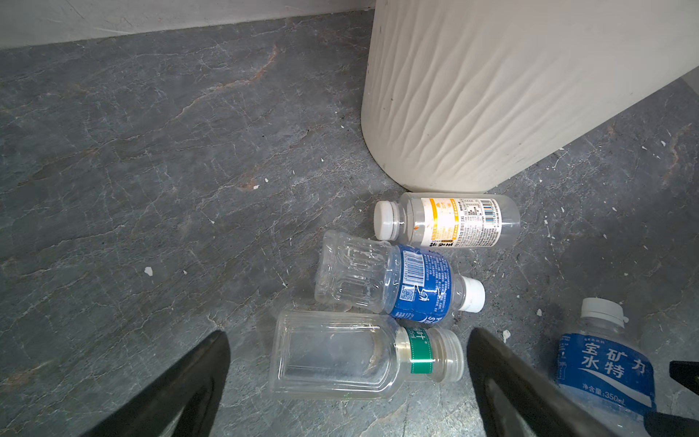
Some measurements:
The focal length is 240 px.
Question: Cropping away the half of the image without the orange-and-white label located at column 462, row 222, which half would be kept, left or right?
A) right
B) left
Answer: A)

Question: If you number the objects in this photo along a horizontal line so that the orange-and-white label located at column 462, row 222 gets a larger number than the blue label located at column 603, row 367, do you start counting from the left or right?
A) left
B) right
Answer: B)

